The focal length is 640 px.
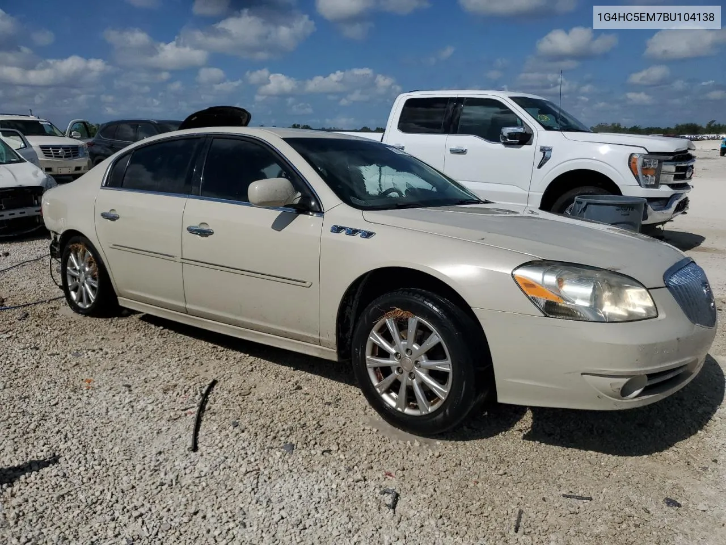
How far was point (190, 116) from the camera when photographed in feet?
21.1

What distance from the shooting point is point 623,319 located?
2.96 metres

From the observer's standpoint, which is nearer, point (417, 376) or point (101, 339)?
point (417, 376)

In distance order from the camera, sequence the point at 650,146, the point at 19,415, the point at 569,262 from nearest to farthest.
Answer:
1. the point at 569,262
2. the point at 19,415
3. the point at 650,146

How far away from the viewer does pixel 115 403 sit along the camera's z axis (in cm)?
383

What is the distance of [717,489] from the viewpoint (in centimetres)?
297

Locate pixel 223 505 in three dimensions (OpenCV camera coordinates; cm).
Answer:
(-62, 103, 282)

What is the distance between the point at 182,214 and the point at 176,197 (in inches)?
7.6

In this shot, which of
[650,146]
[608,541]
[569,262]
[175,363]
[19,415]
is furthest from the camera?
[650,146]

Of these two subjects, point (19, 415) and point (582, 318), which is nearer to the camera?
point (582, 318)

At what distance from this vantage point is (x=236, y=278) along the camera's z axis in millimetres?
4082

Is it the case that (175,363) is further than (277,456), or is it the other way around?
(175,363)

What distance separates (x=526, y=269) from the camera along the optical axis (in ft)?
10.0

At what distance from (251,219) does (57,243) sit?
255cm

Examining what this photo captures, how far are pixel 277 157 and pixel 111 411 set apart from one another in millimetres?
1857

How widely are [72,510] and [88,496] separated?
0.34 feet

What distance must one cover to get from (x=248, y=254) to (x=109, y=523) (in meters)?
1.79

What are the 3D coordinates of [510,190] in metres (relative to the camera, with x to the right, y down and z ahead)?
(2.01, -1.12, 8.66)

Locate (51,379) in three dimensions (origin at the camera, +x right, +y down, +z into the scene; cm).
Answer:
(-206, 71, 421)

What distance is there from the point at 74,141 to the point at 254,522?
1632 centimetres

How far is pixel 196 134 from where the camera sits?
4.66 meters

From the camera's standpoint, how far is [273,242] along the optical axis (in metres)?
3.88

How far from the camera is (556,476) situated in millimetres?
3098
